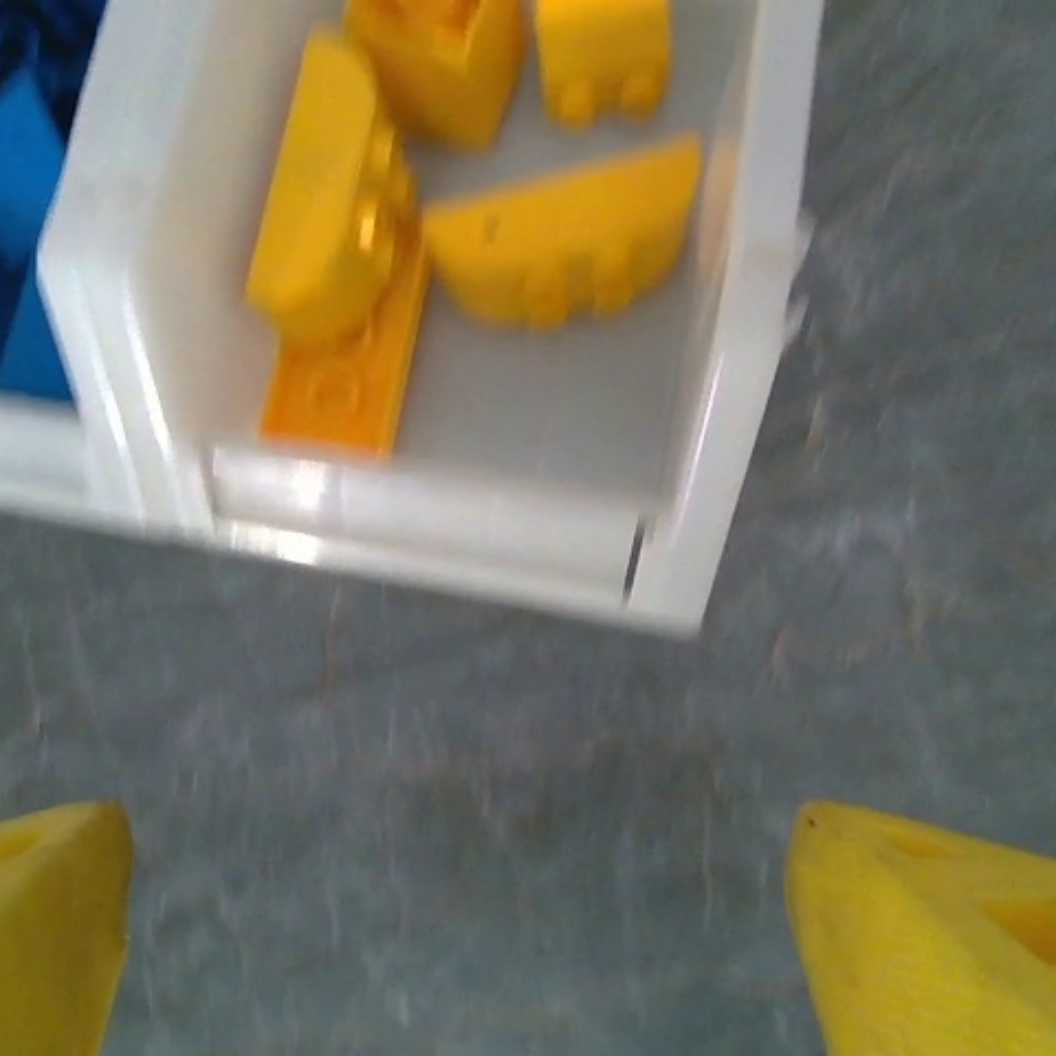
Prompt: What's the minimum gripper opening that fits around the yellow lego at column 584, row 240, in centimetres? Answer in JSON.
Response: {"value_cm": 3.5}

